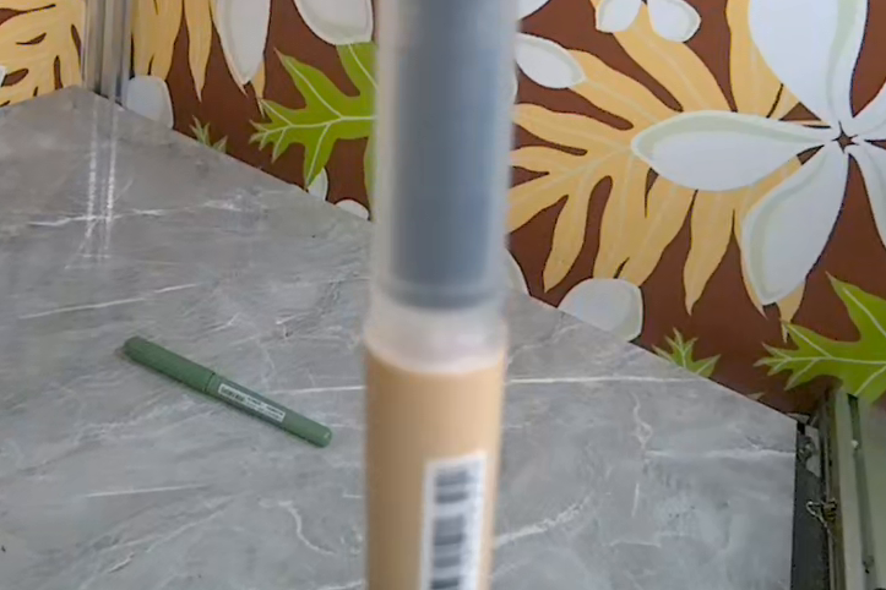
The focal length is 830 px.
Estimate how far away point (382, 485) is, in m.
0.065
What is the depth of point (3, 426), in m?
0.443
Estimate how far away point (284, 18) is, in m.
0.759
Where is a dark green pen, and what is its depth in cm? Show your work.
Position in the image: (145, 353)
Opposite edges: (124, 342), (330, 439)
Size in the image = sqrt((330 - 124)^2 + (439 - 342)^2) = 228 px
Actual size ≈ 14.1 cm
Distance = focal length * actual size / size in the image = 830 * 14.1 / 228 = 51.3 cm
